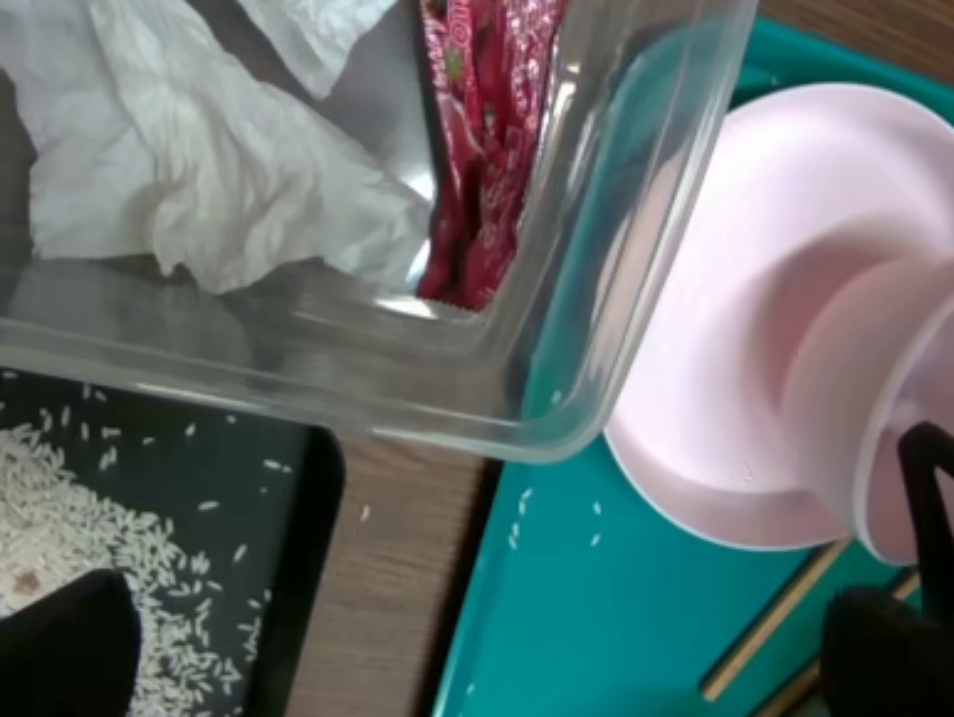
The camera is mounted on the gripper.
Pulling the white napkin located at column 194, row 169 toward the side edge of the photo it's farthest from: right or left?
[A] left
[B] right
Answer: B
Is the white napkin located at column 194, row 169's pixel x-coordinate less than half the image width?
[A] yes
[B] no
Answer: A
